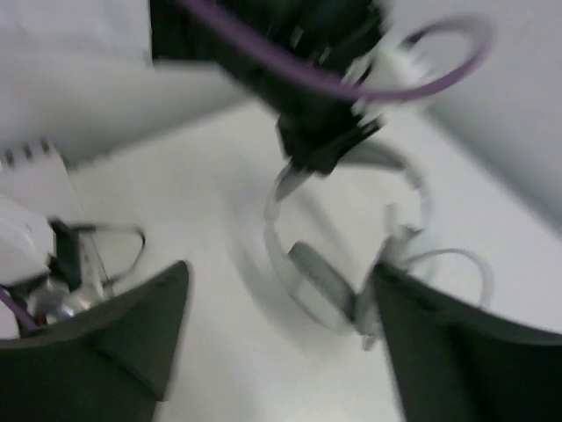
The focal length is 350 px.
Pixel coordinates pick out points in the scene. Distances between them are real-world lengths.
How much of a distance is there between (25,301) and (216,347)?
9.32 inches

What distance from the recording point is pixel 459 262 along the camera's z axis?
1.907ft

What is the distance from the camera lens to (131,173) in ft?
2.09

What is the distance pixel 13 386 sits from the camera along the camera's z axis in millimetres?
53

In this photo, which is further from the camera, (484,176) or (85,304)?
(484,176)

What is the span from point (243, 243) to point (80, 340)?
0.51 metres

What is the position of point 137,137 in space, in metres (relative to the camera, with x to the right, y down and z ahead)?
(-0.326, -0.167, 0.758)

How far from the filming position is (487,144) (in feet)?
2.41

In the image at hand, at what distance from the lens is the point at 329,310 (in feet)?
1.16

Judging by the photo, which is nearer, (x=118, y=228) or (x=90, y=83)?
(x=118, y=228)

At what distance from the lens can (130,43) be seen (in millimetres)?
201

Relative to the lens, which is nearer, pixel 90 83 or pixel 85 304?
pixel 85 304

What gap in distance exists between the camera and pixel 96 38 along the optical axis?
193 millimetres

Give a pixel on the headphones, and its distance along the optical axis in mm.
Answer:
(312, 268), 363 mm

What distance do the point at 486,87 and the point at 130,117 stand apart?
0.73 m

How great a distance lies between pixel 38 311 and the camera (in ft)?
1.28

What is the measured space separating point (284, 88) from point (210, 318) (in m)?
0.36

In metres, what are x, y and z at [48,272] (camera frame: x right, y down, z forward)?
(-0.250, 0.063, 0.361)
